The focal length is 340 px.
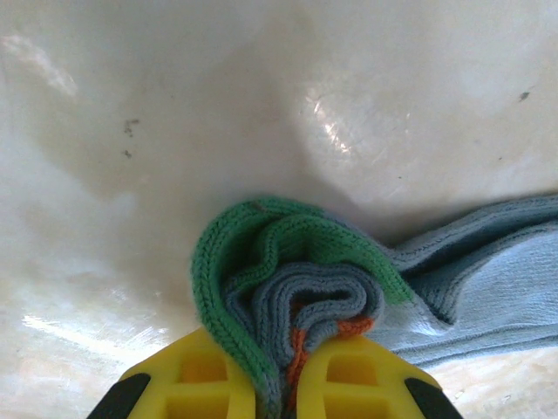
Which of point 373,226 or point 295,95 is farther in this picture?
point 373,226

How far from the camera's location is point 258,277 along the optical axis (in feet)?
0.261

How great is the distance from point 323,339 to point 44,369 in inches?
3.74

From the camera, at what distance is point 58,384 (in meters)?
0.119

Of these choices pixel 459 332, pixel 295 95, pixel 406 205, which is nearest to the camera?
pixel 295 95

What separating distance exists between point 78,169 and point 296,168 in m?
0.044

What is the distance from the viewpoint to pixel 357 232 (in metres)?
0.084

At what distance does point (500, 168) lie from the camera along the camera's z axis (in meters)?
0.084

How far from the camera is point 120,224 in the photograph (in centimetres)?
7.6

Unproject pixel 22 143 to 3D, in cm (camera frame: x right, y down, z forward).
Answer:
(-4.5, -1.2, 6.1)

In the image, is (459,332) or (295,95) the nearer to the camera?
(295,95)

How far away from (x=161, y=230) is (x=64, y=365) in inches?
2.77

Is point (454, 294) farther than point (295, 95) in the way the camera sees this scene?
Yes

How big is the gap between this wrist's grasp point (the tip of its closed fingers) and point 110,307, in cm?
4.7

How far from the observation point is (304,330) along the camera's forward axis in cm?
7.9

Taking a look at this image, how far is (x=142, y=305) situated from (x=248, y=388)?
4.6 centimetres

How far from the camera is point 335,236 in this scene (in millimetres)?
81

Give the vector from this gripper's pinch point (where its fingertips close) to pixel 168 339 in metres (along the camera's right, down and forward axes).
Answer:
(-0.035, 0.007, 0.017)

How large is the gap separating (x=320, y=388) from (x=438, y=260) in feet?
0.188

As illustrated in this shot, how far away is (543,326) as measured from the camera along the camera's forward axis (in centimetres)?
13.0

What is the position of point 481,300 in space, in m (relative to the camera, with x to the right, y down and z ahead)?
(0.067, 0.028, 0.109)

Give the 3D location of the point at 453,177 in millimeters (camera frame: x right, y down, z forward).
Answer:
(44, -9, 84)

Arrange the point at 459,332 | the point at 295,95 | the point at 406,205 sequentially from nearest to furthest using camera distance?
the point at 295,95
the point at 406,205
the point at 459,332

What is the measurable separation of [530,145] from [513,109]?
0.044 ft

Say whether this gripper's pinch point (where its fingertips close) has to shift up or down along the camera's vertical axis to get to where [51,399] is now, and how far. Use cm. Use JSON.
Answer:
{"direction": "down", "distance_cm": 3.5}

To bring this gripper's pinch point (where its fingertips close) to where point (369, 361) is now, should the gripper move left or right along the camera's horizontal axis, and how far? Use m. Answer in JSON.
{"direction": "right", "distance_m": 0.019}

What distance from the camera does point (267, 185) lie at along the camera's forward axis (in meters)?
0.076
